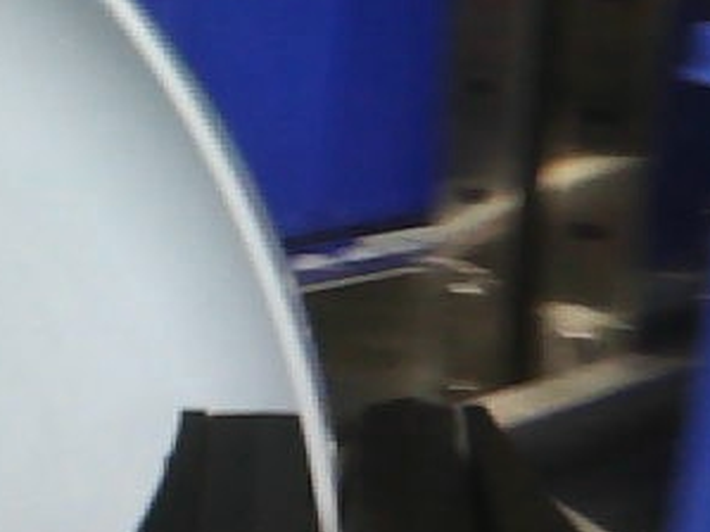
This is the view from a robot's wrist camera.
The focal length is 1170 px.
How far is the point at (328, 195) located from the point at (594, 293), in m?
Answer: ~0.185 m.
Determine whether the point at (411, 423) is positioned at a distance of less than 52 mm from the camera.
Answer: No.
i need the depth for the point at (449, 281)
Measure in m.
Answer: ~0.572 m.
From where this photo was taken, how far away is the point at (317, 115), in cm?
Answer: ~63.8 cm.
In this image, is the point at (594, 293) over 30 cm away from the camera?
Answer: Yes.
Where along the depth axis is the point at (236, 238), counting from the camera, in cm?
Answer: ~13.2 cm.
